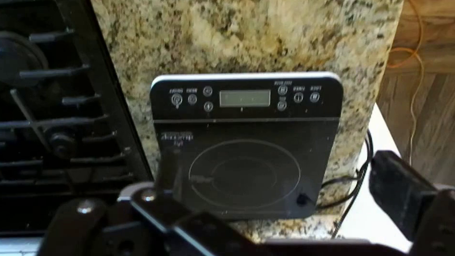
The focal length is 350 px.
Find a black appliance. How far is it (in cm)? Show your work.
Pixel: (249, 123)
Edges: (160, 147), (332, 144)
Size in the image = √((332 − 160)² + (147 − 144)²) = 172 px
Real size ≈ 28.4 cm
Depth = focal length × real size / size in the image = 350 × 28.4 / 172 = 57.8 cm
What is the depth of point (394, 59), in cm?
161.4
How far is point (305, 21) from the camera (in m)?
0.50
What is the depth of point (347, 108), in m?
0.60
